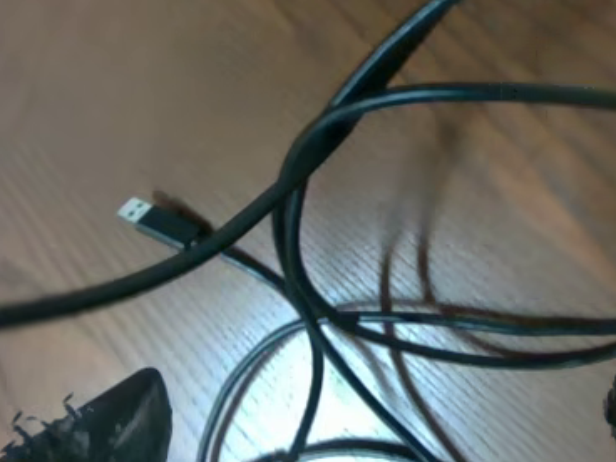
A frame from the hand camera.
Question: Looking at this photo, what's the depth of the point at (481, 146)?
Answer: 21.1 centimeters

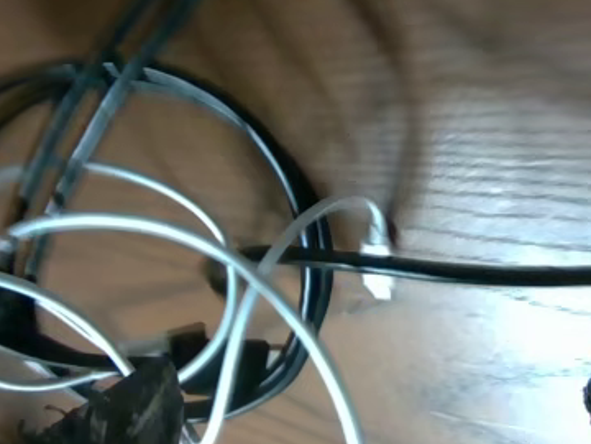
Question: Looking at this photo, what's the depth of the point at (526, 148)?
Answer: 14.9 centimeters

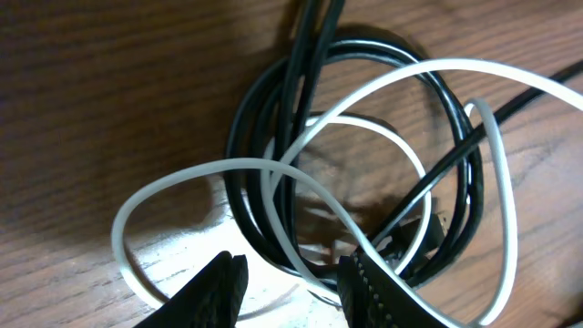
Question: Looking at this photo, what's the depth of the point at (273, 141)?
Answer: 10.4 centimeters

